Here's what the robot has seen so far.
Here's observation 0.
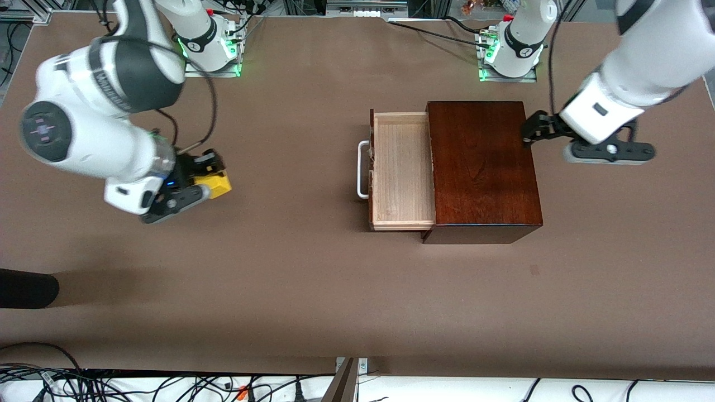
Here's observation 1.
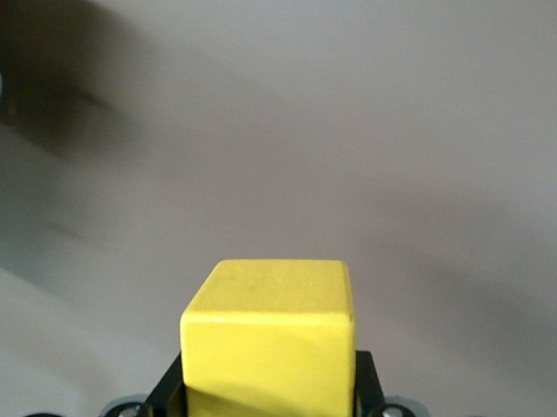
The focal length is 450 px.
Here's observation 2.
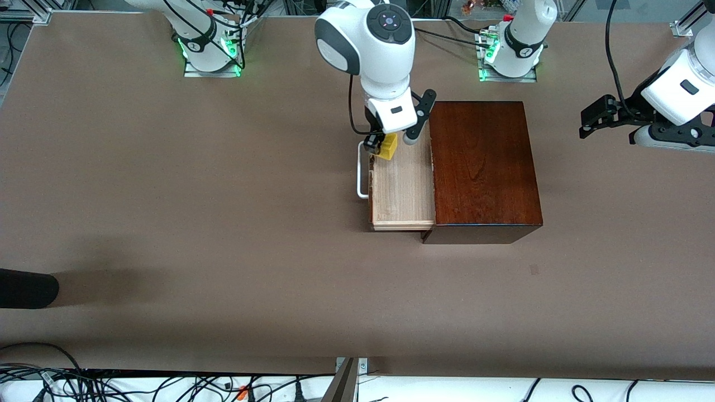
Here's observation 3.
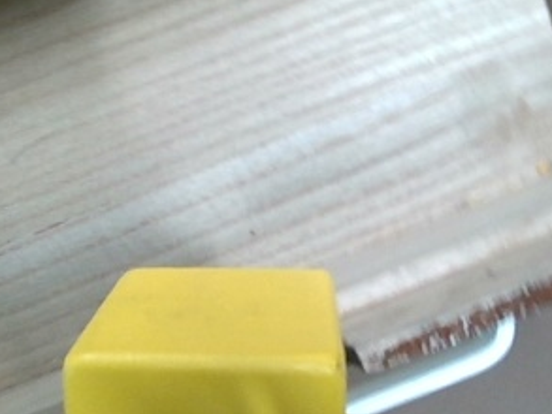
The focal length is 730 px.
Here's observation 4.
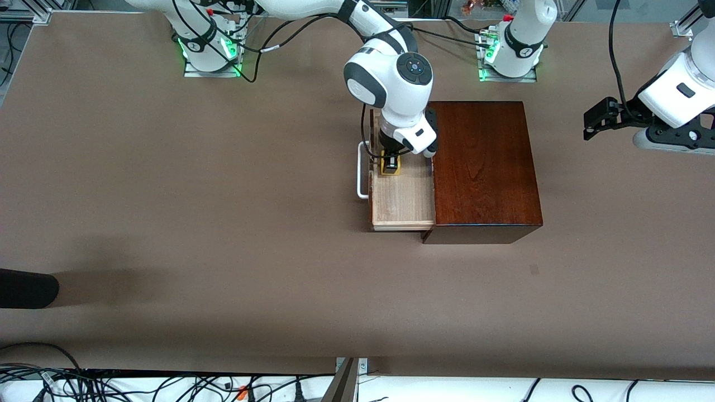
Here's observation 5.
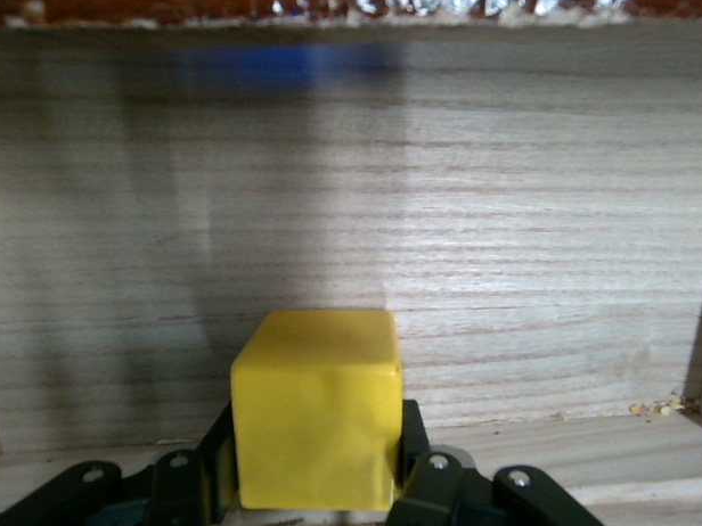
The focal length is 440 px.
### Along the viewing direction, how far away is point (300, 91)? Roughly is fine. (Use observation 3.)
29 centimetres

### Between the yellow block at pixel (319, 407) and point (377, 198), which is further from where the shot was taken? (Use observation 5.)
Point (377, 198)

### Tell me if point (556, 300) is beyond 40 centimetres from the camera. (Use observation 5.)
No

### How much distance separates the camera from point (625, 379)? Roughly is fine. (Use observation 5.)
19 centimetres

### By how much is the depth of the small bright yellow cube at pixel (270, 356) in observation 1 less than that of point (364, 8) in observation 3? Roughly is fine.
16 centimetres

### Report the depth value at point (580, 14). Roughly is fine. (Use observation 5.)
7 centimetres

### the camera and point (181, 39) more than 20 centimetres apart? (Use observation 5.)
No

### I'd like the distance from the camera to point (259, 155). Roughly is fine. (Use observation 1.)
47 centimetres

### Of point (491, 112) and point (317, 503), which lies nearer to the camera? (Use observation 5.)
Point (317, 503)

